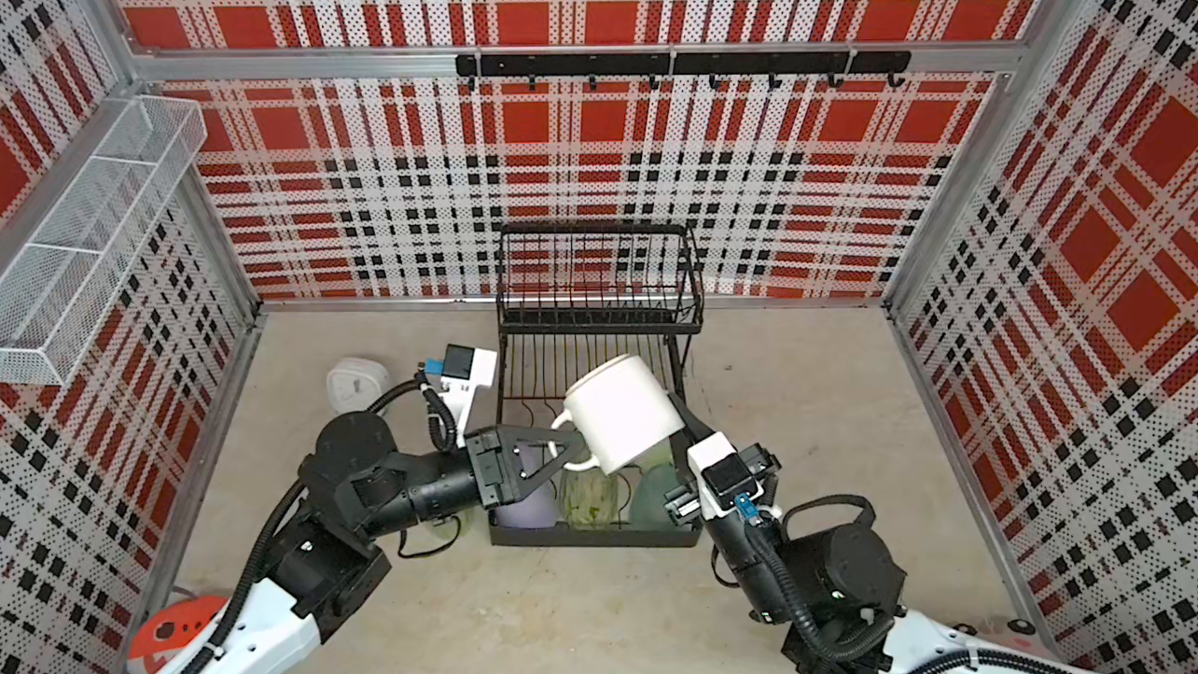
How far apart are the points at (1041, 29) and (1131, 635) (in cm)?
74.4
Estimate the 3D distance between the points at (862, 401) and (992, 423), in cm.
17.8
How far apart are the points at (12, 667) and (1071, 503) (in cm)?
125.0
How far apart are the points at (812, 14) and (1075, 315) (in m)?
0.507
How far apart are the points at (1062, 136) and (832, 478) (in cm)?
53.7
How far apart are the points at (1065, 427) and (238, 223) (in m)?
1.252
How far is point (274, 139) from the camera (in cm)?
102.9
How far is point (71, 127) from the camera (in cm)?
82.4
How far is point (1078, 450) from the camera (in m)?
0.861
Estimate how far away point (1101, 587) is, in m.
0.827
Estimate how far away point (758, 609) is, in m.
0.566
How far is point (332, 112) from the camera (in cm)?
99.0
